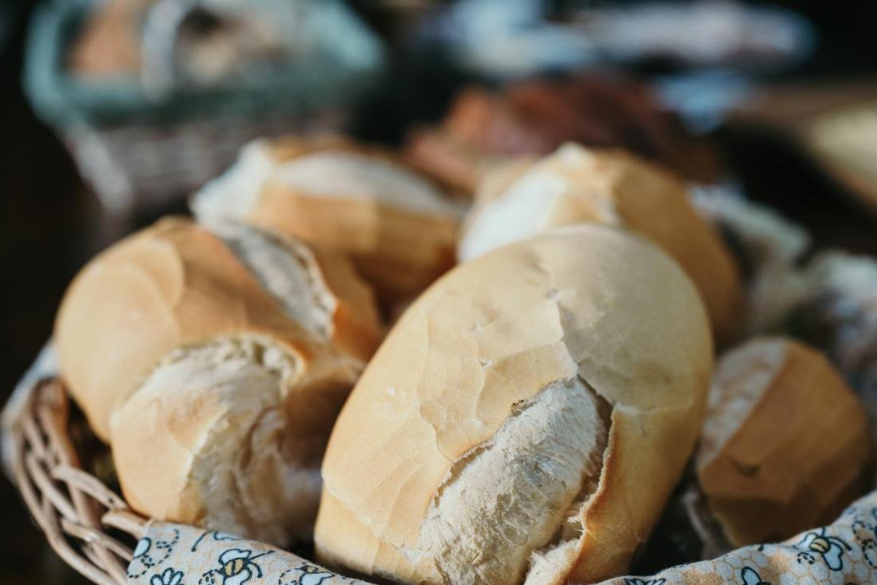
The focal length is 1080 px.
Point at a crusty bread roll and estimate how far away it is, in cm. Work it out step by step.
Location: (521, 420)
Edges: (352, 567), (687, 278)
Apparent span = √((687 - 352)² + (567 - 278)²) = 442 px
Real span ≈ 11.0 cm
Depth = focal length × real span / apparent span = 1080 × 11.0 / 442 = 26.9 cm
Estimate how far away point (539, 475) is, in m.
0.262
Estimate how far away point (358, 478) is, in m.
0.266
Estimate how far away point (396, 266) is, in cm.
36.1
